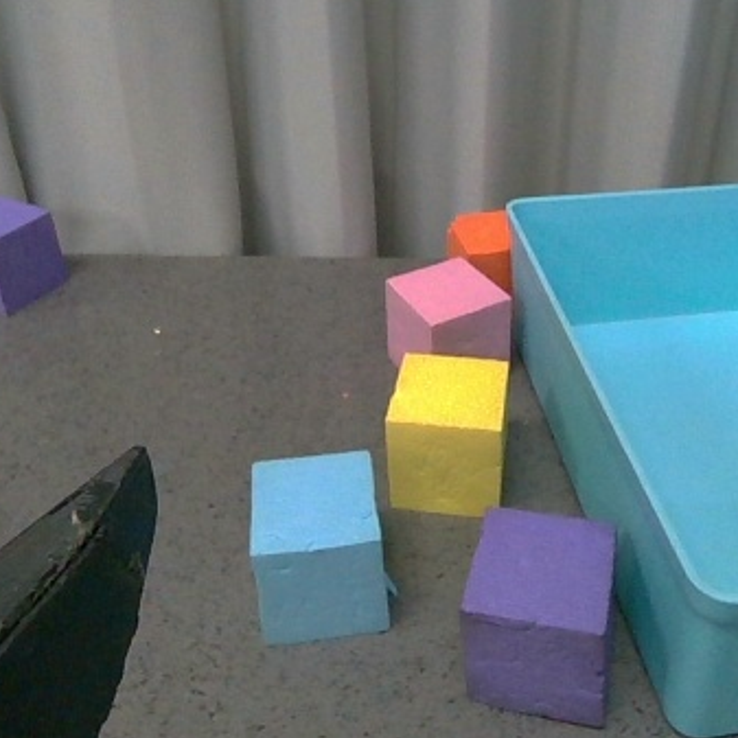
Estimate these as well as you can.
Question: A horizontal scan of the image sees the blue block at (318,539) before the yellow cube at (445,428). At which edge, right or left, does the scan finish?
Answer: right

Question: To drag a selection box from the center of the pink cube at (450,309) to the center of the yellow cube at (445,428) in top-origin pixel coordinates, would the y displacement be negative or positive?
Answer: positive

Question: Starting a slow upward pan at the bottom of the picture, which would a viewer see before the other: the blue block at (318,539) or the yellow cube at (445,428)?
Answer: the blue block

